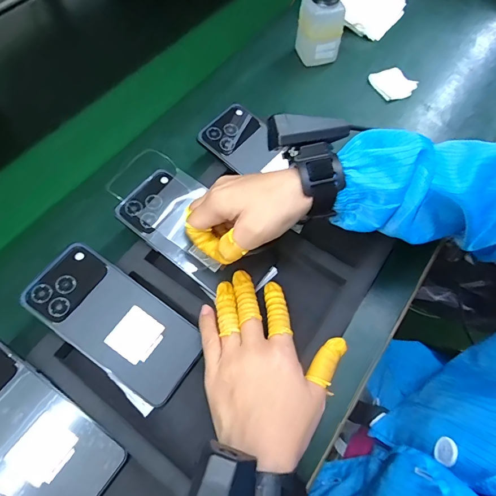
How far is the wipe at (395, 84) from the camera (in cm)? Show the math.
Edges: (368, 82), (418, 82)
Physical size across the line of sight ~ 7.2 cm
Size in pixels = 418 - 368 = 50 px
Focal length ~ 360 px
Distance = focal length * physical size / size in pixels = 360 * 7.2 / 50 = 51.8 cm
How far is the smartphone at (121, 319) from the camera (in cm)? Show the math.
Edges: (50, 264), (180, 381)
Physical size across the line of sight ~ 15.9 cm
Size in pixels = sqrt((180 - 50)**2 + (381 - 264)**2) = 175 px
Distance = focal length * physical size / size in pixels = 360 * 15.9 / 175 = 32.7 cm
